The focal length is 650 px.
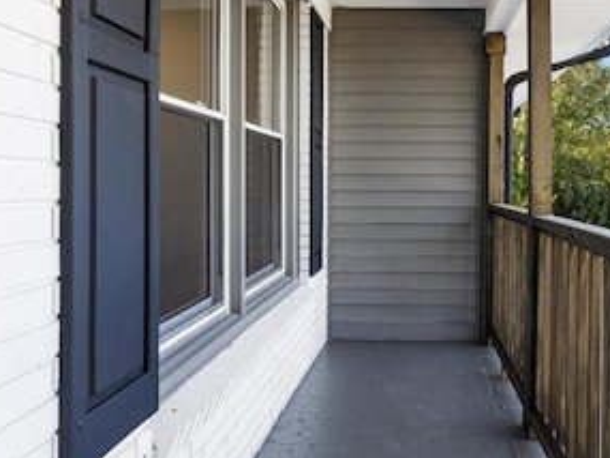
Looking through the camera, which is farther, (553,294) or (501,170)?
(501,170)

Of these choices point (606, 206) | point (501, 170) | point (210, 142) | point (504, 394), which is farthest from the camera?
point (606, 206)

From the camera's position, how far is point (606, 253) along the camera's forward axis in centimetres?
190

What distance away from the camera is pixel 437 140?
194 inches

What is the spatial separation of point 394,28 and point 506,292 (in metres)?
2.22

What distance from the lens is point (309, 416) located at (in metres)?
3.51

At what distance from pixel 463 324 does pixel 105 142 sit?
13.0 feet

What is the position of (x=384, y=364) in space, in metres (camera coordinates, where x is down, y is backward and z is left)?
(0.91, -4.42, -0.56)

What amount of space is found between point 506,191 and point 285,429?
288 centimetres

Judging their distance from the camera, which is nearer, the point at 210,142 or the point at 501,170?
the point at 210,142

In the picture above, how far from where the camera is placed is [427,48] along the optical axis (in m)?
4.87

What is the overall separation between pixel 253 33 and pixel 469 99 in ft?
6.98

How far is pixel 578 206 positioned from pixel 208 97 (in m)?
9.27

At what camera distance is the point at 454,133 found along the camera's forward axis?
4.91 metres

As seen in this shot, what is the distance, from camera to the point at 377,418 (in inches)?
135

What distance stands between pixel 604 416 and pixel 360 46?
11.9ft

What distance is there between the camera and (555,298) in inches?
106

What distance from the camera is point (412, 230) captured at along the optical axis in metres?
5.01

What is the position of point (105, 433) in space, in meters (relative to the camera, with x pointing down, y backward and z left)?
(0.44, -1.57, 0.42)

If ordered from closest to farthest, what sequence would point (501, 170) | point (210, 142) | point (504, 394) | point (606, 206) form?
point (210, 142) → point (504, 394) → point (501, 170) → point (606, 206)

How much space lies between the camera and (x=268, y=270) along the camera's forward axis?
377 centimetres

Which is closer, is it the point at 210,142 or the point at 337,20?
the point at 210,142

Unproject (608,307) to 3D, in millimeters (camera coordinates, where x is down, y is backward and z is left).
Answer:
(249, -1935, -959)
